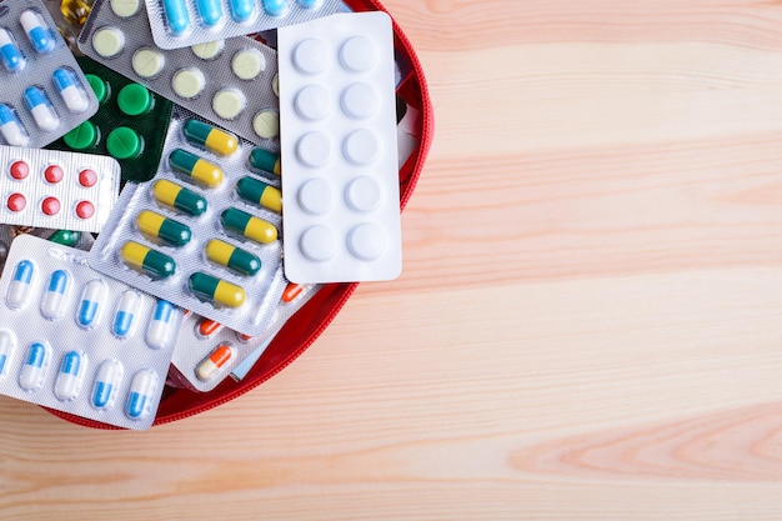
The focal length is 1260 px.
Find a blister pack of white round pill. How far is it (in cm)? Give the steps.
Pixel: (340, 149)
Edge pixels: (337, 14), (342, 281)
Apparent span = √((342 − 337)² + (281 − 14)²) = 267 px
Physical span ≈ 9.0 cm
Distance from the camera = focal length × physical span / apparent span = 1260 × 9.0 / 267 = 42.5 cm
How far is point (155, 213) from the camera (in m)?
0.421
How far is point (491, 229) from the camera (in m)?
0.454
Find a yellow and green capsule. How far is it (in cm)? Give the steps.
Pixel: (249, 225)
Edge pixels: (220, 214), (276, 238)
Apparent span = √((276 − 220)² + (238 − 214)²) = 61 px
Physical span ≈ 2.0 cm
Distance from the camera = focal length × physical span / apparent span = 1260 × 2.0 / 61 = 41.3 cm
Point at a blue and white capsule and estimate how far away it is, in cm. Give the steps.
Pixel: (141, 394)
Edge pixels: (133, 419), (149, 370)
Apparent span = √((149 − 133)² + (419 − 370)²) = 52 px
Physical span ≈ 1.7 cm
Distance from the camera = focal length × physical span / apparent span = 1260 × 1.7 / 52 = 41.2 cm
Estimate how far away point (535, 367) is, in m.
0.454
